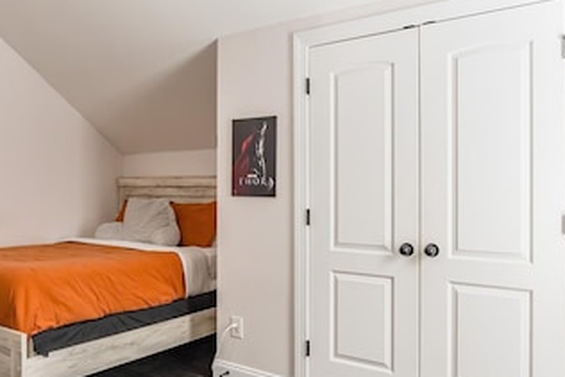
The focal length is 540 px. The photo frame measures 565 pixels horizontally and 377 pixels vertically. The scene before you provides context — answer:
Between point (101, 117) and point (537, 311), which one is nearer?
point (537, 311)

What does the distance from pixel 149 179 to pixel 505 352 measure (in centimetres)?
341

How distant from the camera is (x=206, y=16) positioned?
3.40 m

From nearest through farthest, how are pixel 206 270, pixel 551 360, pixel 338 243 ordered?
pixel 551 360 < pixel 338 243 < pixel 206 270

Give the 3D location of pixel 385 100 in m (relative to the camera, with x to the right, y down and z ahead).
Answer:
(0.50, -0.45, 2.91)

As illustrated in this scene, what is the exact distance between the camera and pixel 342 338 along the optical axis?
9.94ft

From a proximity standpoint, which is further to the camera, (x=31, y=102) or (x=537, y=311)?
(x=31, y=102)

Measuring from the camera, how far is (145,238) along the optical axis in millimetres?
4297

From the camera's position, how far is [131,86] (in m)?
4.30

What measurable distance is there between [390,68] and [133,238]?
8.32 feet

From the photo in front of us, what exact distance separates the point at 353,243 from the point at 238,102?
112 centimetres

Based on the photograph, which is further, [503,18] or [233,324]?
[233,324]

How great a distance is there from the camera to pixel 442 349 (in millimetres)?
2755

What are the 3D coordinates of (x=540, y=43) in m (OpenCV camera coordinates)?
(1.08, -0.62, 2.56)

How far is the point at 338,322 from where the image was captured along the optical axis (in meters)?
3.05

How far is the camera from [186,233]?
4.41 meters

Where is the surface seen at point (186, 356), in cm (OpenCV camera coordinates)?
(-73, 125, 397)

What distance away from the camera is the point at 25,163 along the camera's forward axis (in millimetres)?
4397

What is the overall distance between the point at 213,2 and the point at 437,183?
5.48 ft

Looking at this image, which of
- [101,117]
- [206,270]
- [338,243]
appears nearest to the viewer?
[338,243]

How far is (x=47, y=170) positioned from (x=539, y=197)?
12.4ft

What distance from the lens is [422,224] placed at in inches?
111

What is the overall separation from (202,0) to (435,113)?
1.53 meters
